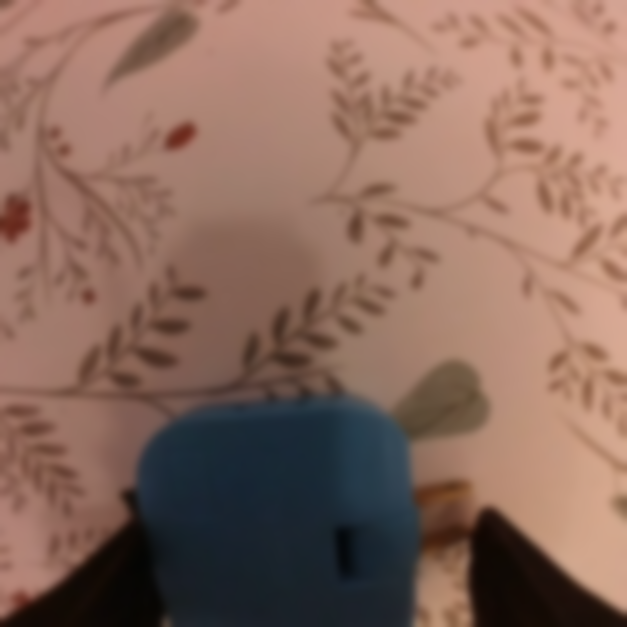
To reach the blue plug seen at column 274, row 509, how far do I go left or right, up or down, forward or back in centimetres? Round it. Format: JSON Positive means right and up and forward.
{"right_cm": -1, "up_cm": 2, "forward_cm": -1}
